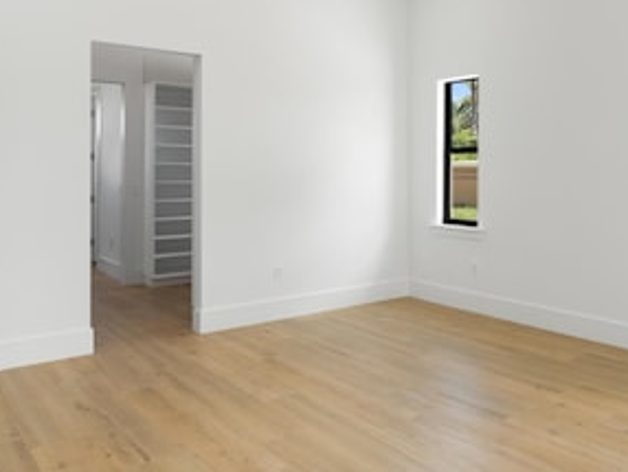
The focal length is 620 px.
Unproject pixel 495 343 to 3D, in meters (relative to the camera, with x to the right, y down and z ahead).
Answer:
(1.42, 0.81, 4.67)

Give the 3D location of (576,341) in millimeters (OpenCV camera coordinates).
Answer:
(2064, 813, 4639)

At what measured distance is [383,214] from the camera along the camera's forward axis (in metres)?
6.26

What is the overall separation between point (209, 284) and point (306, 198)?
1162mm

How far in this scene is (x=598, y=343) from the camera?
4.54 metres

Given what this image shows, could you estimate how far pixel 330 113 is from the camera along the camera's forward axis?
5791 millimetres

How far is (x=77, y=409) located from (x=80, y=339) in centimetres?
108

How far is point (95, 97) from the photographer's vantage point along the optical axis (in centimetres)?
878

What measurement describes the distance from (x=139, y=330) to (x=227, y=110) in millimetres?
1960

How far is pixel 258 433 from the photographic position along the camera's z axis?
10.8 ft

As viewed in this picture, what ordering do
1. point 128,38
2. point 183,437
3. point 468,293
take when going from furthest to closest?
point 468,293 > point 128,38 > point 183,437

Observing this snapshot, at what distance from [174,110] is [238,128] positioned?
7.86 ft

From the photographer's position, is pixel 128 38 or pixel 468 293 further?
pixel 468 293

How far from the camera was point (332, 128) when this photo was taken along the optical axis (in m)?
5.82

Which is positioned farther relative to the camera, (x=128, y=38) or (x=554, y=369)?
(x=128, y=38)

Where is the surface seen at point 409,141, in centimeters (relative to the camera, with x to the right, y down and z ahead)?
(104, -102, 637)

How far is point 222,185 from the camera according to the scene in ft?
17.4

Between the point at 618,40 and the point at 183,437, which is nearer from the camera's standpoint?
the point at 183,437

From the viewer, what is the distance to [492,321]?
17.6 ft

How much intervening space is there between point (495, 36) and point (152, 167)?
4128 mm

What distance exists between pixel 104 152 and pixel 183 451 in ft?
19.9

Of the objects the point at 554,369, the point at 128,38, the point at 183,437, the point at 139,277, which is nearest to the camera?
the point at 183,437

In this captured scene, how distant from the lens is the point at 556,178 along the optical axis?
4.81 m
